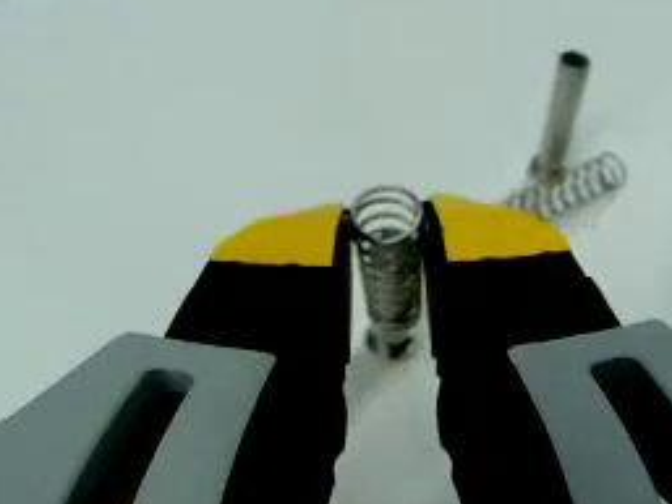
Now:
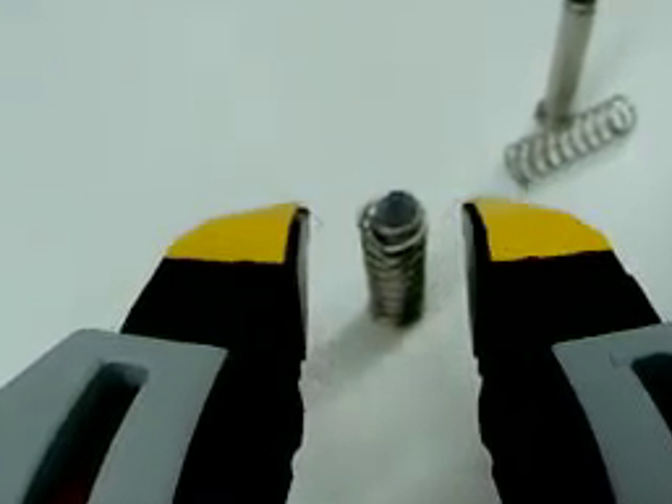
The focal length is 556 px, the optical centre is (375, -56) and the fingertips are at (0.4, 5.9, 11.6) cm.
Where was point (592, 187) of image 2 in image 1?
[581, 238]
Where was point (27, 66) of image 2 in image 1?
[33, 100]
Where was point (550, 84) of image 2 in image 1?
[544, 141]
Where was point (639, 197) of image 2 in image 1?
[629, 247]
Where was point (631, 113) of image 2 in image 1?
[621, 169]
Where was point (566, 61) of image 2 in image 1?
[558, 119]
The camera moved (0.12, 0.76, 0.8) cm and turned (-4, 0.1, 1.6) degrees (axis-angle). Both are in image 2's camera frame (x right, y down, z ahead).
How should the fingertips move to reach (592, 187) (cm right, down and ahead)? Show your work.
In image 1: (581, 238)
Lens distortion: too large to triangulate
Depth by eye ≈ 17.3 cm
Right of the camera ≈ 7.7 cm
Down from the camera ≈ 8.6 cm
Offset = (right, down, depth) - fingertips = (7.7, 8.6, 17.3) - (0.4, 5.9, 11.6) = (7.3, 2.7, 5.7) cm
Between the fingers? no
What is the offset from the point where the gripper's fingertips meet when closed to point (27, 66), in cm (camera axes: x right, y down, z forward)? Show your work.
In image 1: (33, 100)
Lens distortion: too large to triangulate
Depth by eye ≈ 23.4 cm
Right of the camera ≈ -17.4 cm
Down from the camera ≈ 6.1 cm
Offset = (right, down, depth) - fingertips = (-17.4, 6.1, 23.4) - (0.4, 5.9, 11.6) = (-17.8, 0.2, 11.8) cm
Between the fingers? no
